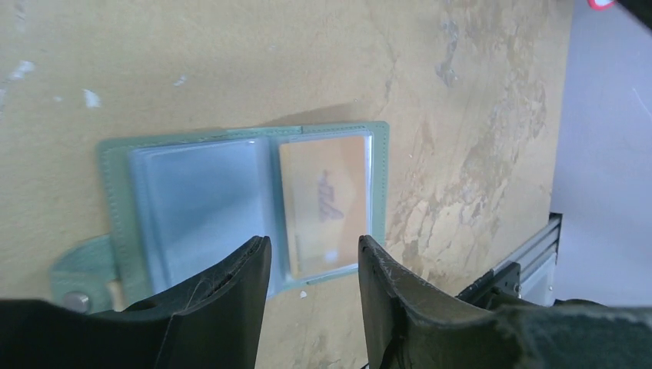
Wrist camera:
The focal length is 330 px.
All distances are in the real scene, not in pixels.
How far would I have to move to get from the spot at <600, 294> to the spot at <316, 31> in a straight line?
That's roughly 0.665 metres.
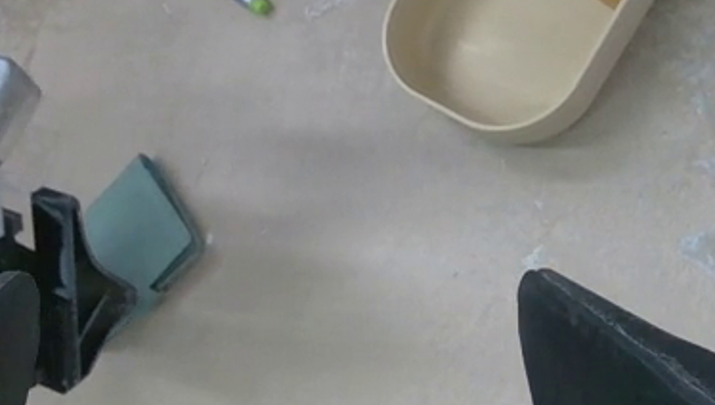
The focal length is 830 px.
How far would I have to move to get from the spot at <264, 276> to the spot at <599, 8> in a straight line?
That's roughly 0.223 metres.
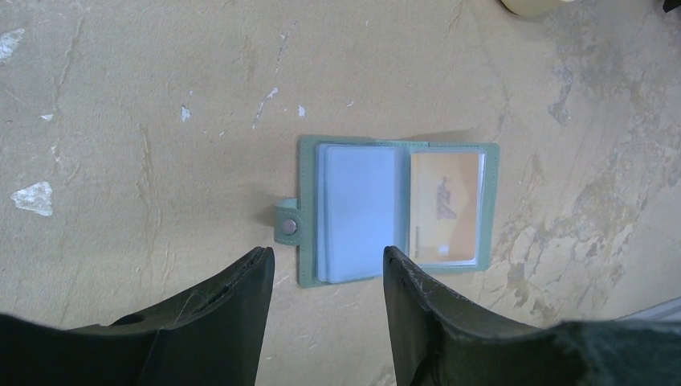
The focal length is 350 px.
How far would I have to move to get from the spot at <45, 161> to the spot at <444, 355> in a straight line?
That's roughly 0.209 metres.
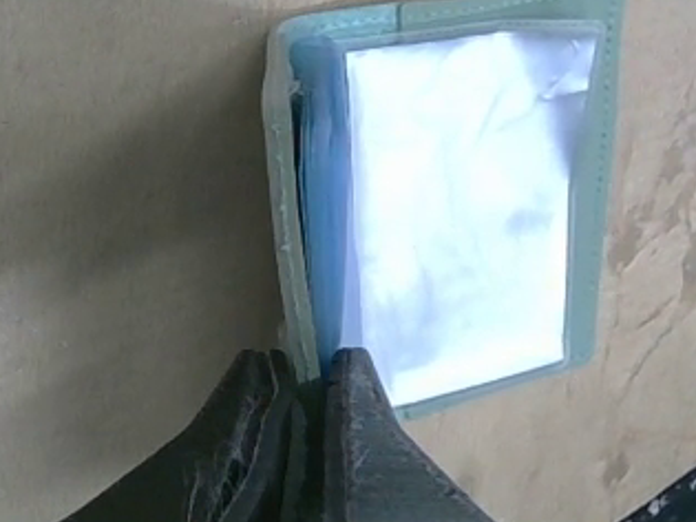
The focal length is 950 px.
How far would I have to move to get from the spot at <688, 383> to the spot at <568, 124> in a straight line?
That's roughly 0.154 metres.
